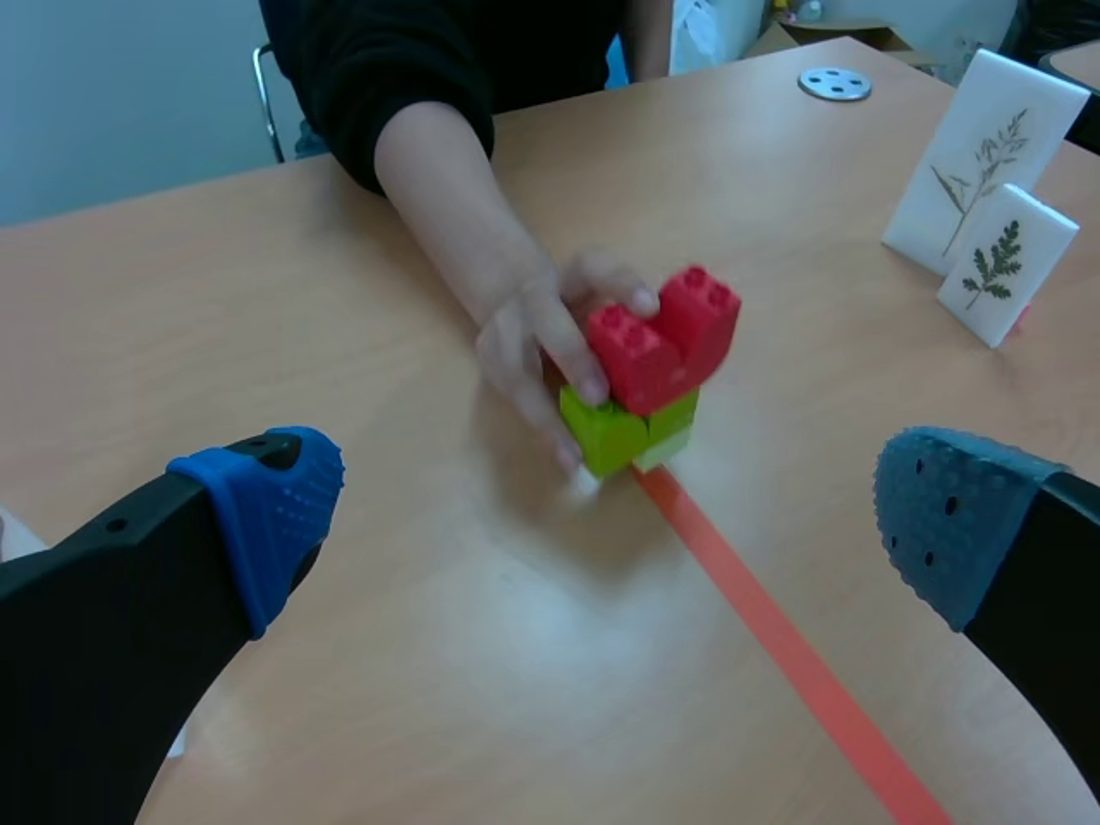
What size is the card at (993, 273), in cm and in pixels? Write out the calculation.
Actual size ≈ 9.2 cm
Edges: (961, 322), (1040, 203)
Apparent size = √((1040 - 961)² + (322 - 203)²) = 143 px
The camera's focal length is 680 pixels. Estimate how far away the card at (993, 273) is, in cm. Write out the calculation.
Distance = focal length · actual size / apparent size = 680 · 9.2 / 143 = 43.7 cm
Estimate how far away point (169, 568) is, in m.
0.079
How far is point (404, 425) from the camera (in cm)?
40.2
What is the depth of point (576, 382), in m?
0.321
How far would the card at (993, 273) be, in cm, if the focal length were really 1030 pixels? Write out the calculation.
Distance = focal length · actual size / apparent size = 1030 · 9.2 / 143 = 66.3 cm
